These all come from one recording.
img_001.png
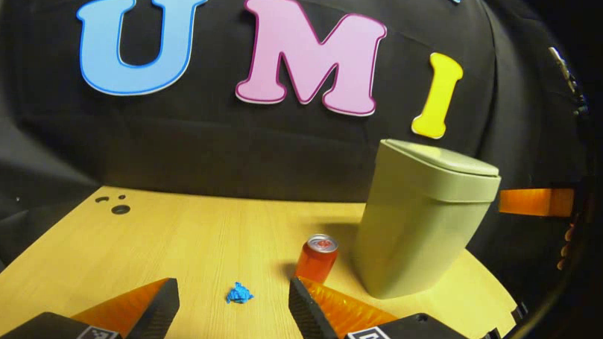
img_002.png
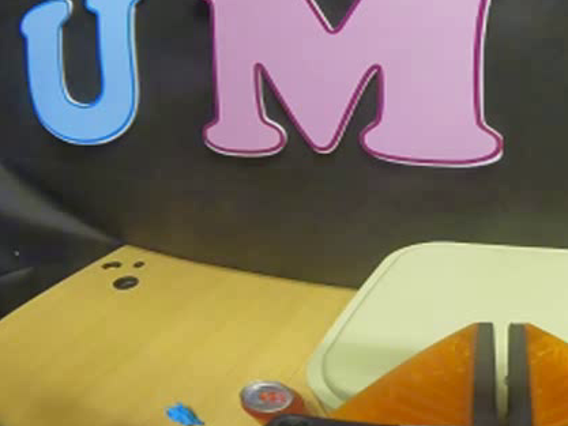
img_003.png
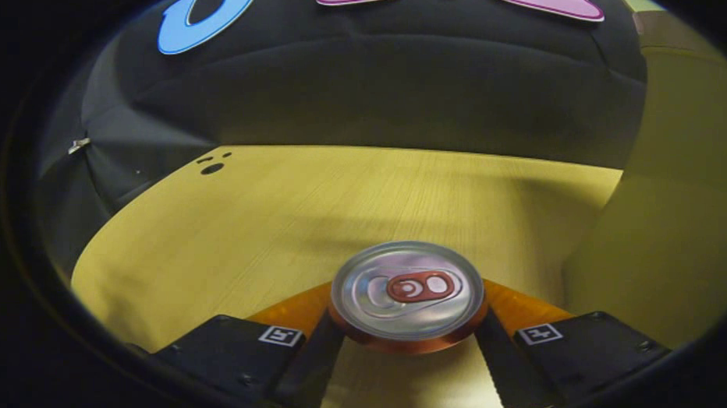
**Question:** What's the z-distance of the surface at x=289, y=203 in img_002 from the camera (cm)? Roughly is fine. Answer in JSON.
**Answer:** {"value_cm": 58}

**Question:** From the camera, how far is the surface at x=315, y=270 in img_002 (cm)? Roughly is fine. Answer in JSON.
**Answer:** {"value_cm": 66}

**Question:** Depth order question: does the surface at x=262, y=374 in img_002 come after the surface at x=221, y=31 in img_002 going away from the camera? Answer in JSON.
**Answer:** {"value": true}

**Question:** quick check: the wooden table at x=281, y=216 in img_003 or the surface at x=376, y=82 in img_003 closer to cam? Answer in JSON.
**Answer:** {"value": "wooden table at x=281, y=216 in img_003"}

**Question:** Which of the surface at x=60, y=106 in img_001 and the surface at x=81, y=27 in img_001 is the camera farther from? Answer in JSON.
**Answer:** {"value": "surface at x=60, y=106 in img_001"}

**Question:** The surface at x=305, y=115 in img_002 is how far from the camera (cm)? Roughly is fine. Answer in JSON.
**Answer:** {"value_cm": 47}

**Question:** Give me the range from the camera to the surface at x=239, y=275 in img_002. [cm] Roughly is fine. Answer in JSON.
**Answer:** {"value_cm": 82}

